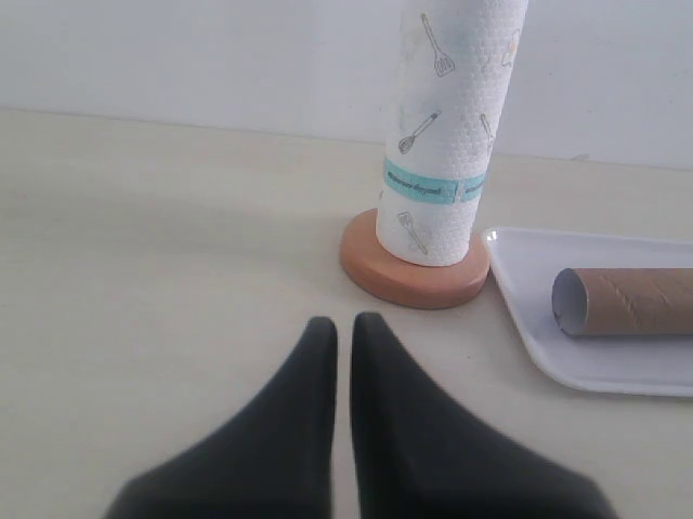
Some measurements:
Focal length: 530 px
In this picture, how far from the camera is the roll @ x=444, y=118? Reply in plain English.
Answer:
The distance between the lens and the roll @ x=444, y=118 is 0.341 meters.
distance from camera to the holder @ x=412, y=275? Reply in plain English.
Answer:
The depth of the holder @ x=412, y=275 is 0.408 meters.
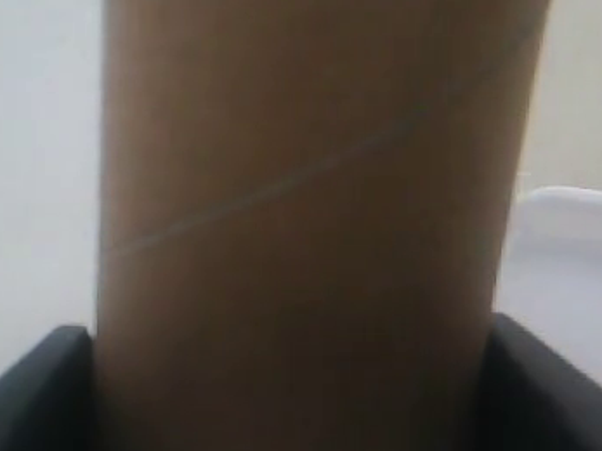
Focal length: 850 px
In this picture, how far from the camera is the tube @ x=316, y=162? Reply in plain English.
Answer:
The distance between the lens and the tube @ x=316, y=162 is 0.083 meters.
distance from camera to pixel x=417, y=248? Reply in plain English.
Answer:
The depth of pixel x=417, y=248 is 0.089 meters.
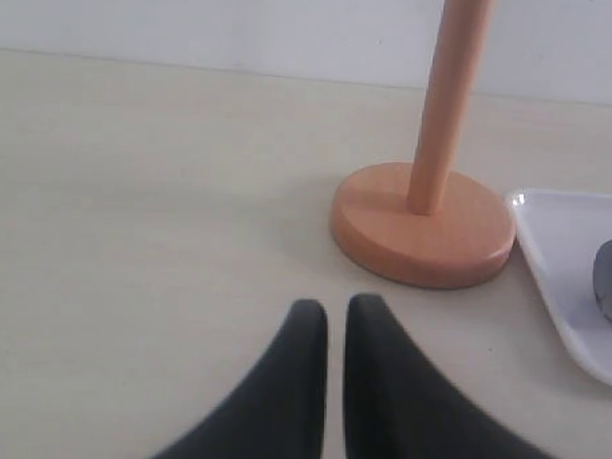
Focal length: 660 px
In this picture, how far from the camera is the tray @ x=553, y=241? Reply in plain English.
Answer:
The distance between the lens and the tray @ x=553, y=241 is 0.457 meters.
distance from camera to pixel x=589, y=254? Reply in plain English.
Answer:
The depth of pixel x=589, y=254 is 0.447 meters.
